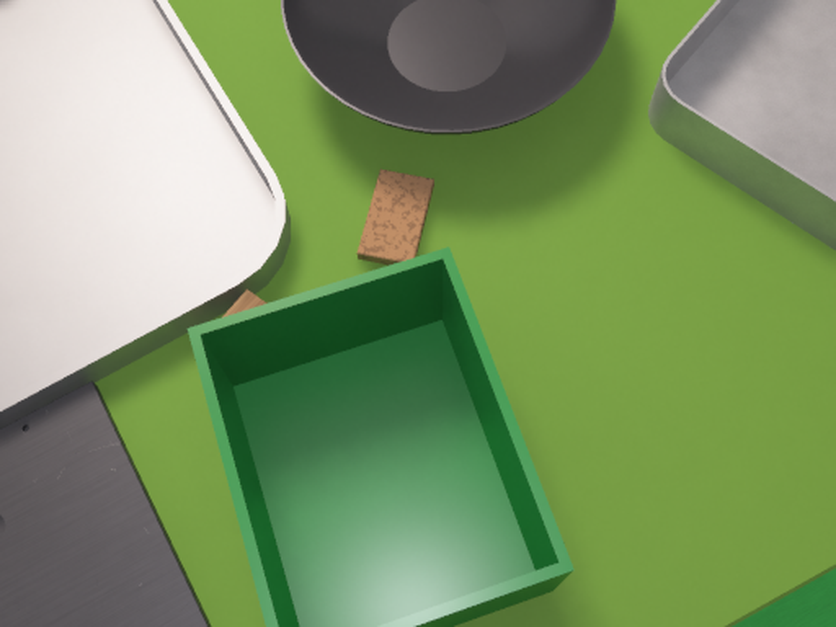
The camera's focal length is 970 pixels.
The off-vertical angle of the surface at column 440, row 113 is 56°.
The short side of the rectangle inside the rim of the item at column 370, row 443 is 0.132 m.
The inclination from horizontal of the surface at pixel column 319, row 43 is 40°.
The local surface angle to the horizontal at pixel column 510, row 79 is 30°.
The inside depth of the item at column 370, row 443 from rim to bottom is 0.088 m.
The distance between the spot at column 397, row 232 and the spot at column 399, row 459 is 0.144 m.
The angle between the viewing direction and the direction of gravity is 22°.
